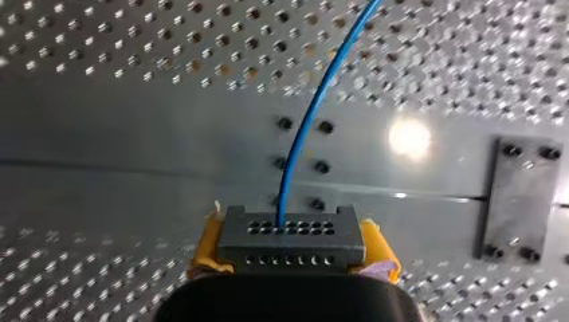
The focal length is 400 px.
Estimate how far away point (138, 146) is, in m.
0.294
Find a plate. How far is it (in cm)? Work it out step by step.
Position in the image: (520, 195)
Edges: (508, 259), (532, 138)
Span in the image = √((532 - 508)² + (259 - 138)²) = 123 px
Physical span ≈ 9.5 cm
Depth = focal length · physical span / span in the image = 400 · 9.5 / 123 = 30.9 cm
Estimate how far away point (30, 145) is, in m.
0.290
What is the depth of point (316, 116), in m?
0.296
